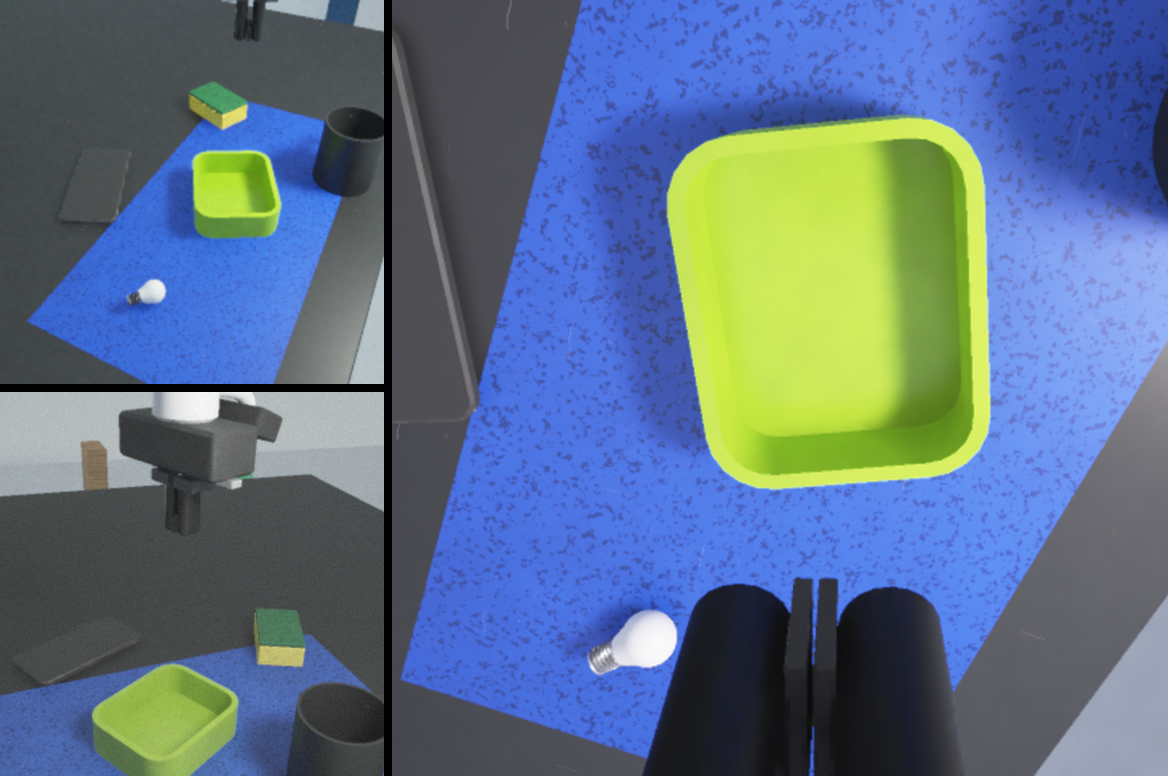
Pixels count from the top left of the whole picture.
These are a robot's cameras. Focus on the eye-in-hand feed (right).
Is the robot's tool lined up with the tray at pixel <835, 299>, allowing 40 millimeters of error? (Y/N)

Y

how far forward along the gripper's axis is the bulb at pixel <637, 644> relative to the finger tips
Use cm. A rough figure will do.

21 centimeters

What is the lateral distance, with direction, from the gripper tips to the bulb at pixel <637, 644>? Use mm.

left 93 millimeters

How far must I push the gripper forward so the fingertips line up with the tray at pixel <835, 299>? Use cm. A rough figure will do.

23 centimeters

